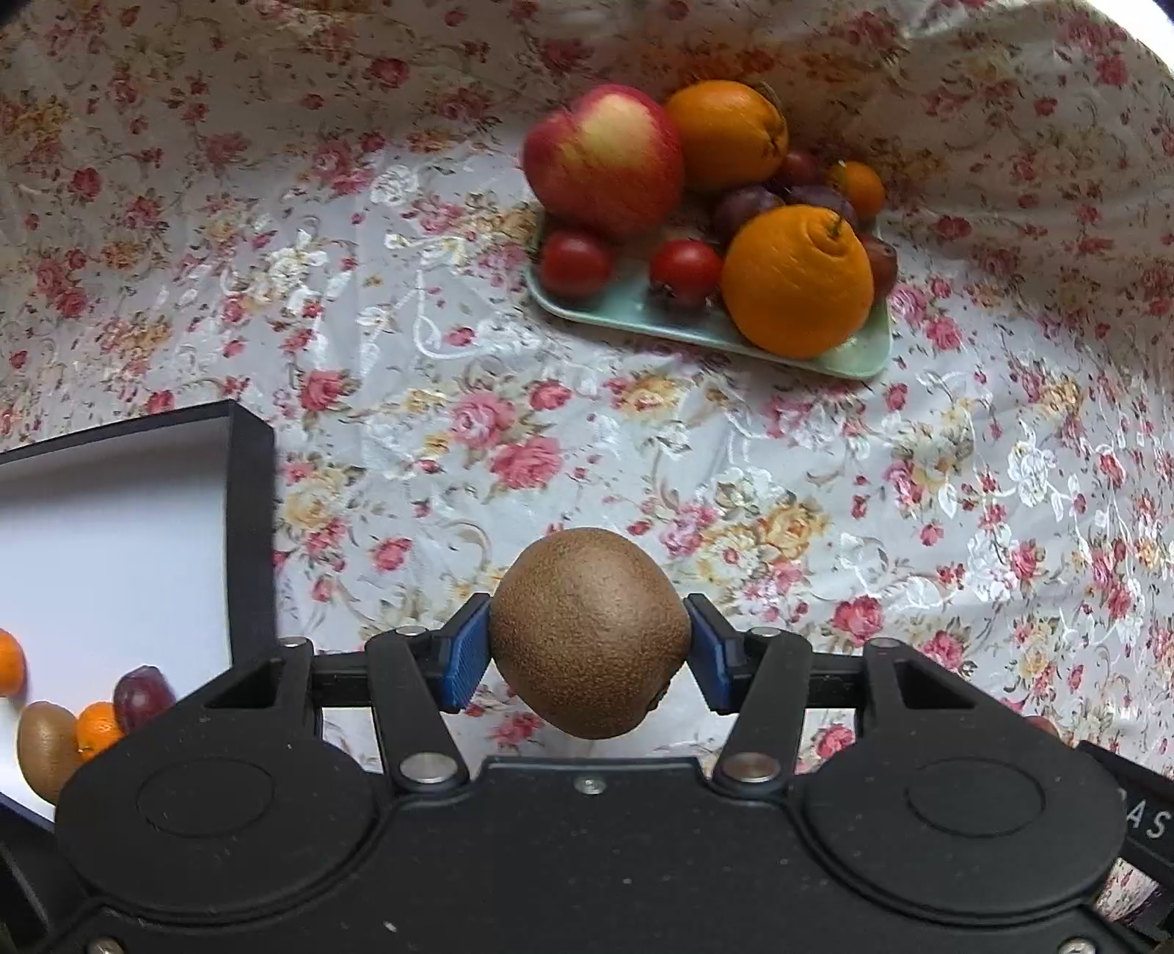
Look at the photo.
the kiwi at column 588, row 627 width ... 4.9 centimetres
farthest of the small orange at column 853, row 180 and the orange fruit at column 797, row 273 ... the small orange
